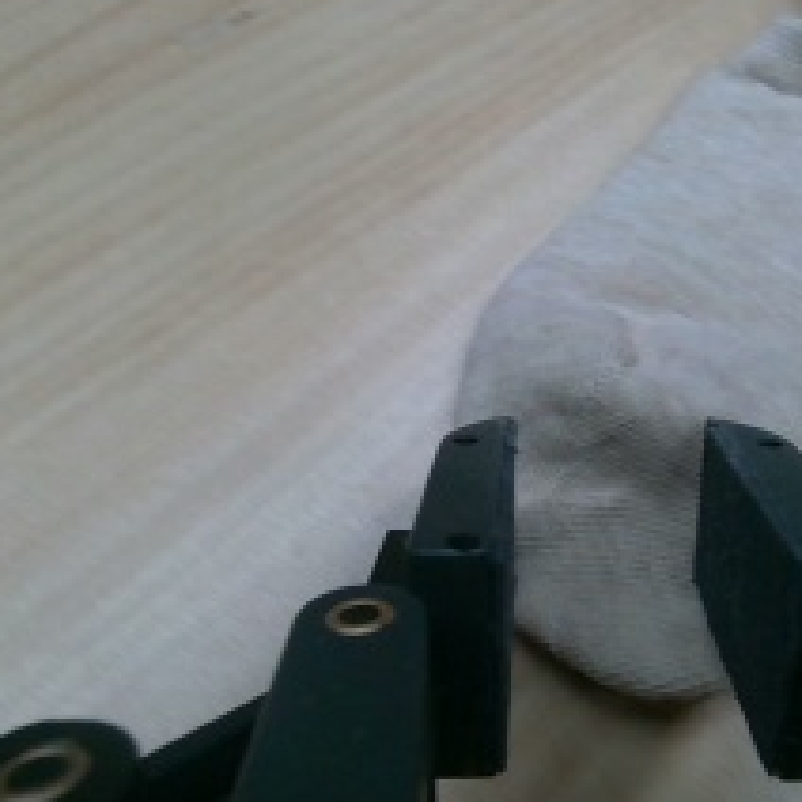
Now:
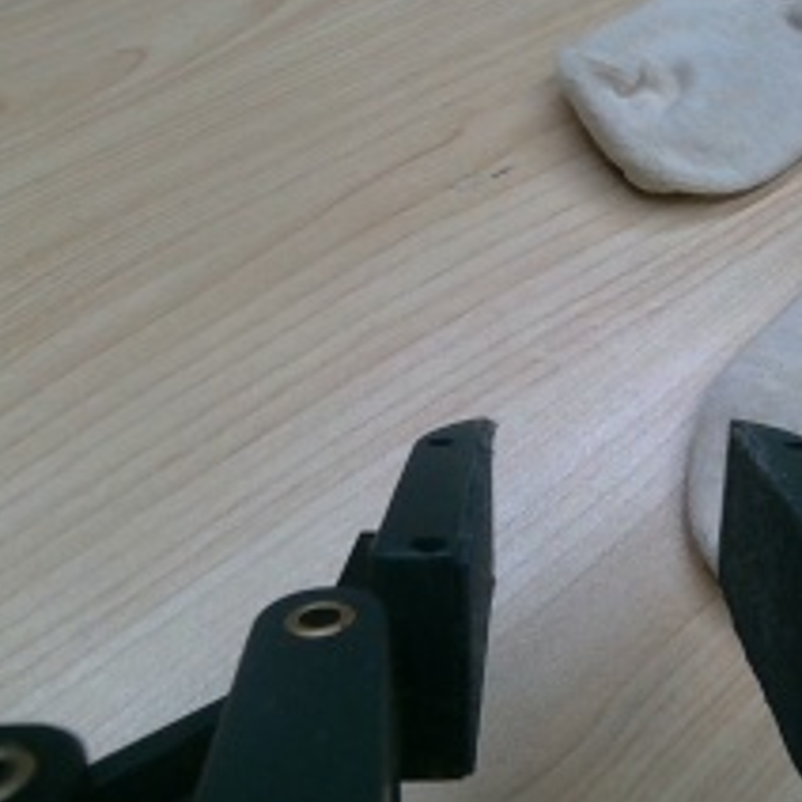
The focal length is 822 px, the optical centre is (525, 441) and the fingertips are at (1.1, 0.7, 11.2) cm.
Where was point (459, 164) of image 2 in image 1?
[188, 9]
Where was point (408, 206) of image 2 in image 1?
[118, 68]
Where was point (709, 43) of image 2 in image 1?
out of view
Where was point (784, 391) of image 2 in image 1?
[586, 296]
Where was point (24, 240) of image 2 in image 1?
out of view
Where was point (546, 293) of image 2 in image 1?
[285, 173]
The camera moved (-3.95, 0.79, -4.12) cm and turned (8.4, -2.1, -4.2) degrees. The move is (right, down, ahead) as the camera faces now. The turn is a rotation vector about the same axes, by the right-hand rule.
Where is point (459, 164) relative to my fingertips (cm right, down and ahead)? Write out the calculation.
In image 1: (188, 9)
Lens distortion: small
Corrected for the turn = (188, 9) rotated by (-8.4, 2.1, 4.2) degrees = (268, 137)
Disparity in x = 268 - 459 = -191 px
Pixels from centre = 268 - 525 = -257 px
Depth = (focal length · move right - pixels from centre · move ahead) / disparity = (822 · (-3.95) - (-257) · (-4.12)) / (-191) = (-3246.9 - 1058.84) / (-191) = -4305.74 / (-191) = 22.5 cm
Right of the camera = (x - centre x) · depth / focal length = (459 - 525) · 22.5 / 822 = -1.8 cm
Down from the camera = (y - centre y) · depth / focal length = (164 - 441) · 22.5 / 822 = -7.6 cm
From the fingertips = (right, down, depth) - fingertips = (-1.8, -7.6, 22.5) - (1.1, 0.7, 11.2) = (-2.9, -8.3, 11.3) cm
Would closing now pinch that exact spot? no
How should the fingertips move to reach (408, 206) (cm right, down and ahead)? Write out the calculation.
In image 1: (118, 68)
Lens distortion: small
Corrected for the turn = (118, 68) rotated by (-8.4, 2.1, 4.2) degrees = (198, 185)
Disparity in x = 198 - 408 = -210 px
Pixels from centre = 198 - 525 = -327 px
Depth = (focal length · move right - pixels from centre · move ahead) / disparity = (822 · (-3.95) - (-327) · (-4.12)) / (-210) = (-3246.9 - 1347.24) / (-210) = -4594.14 / (-210) = 21.9 cm
Right of the camera = (x - centre x) · depth / focal length = (408 - 525) · 21.9 / 822 = -3.1 cm
Down from the camera = (y - centre y) · depth / focal length = (206 - 441) · 21.9 / 822 = -6.3 cm
From the fingertips = (right, down, depth) - fingertips = (-3.1, -6.3, 21.9) - (1.1, 0.7, 11.2) = (-4.2, -7.0, 10.7) cm
Would closing now pinch that exact spot? no
